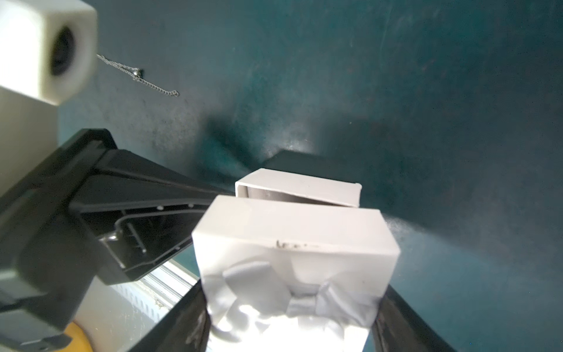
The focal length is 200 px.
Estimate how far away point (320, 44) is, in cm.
11.2
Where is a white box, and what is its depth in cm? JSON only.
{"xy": [329, 193], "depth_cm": 10.8}
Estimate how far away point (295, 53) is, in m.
0.118
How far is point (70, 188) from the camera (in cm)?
9.3
